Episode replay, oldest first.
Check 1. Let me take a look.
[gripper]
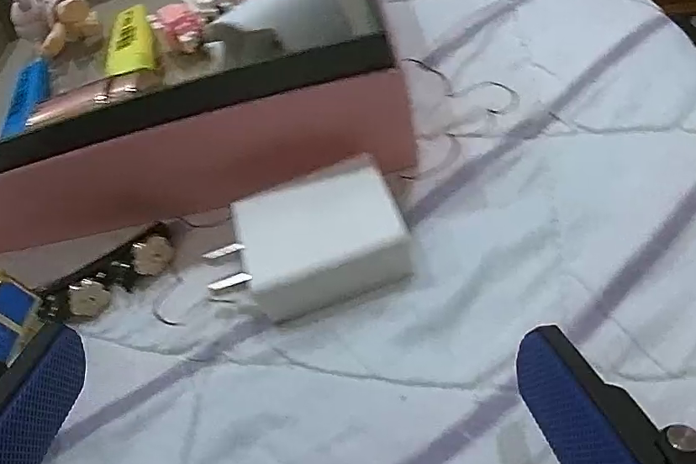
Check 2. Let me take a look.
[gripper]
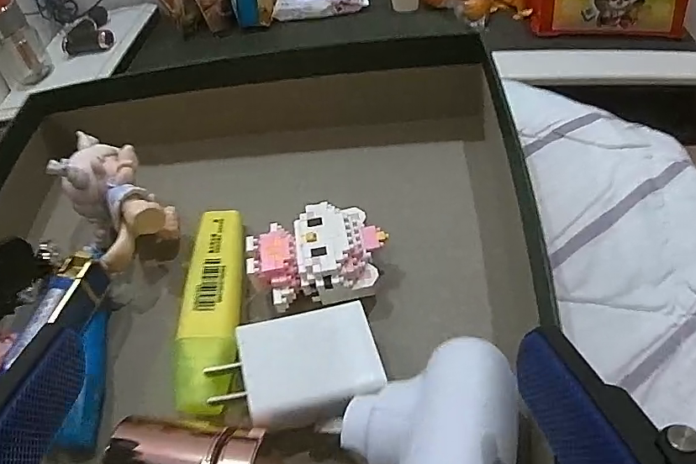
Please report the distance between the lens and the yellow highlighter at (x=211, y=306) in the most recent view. 21.5 cm
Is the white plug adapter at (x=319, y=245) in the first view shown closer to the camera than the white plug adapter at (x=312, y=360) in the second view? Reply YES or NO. YES
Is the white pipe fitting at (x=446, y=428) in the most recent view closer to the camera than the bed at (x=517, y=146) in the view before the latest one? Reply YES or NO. YES
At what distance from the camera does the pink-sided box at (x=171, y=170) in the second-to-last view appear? 18.0 cm
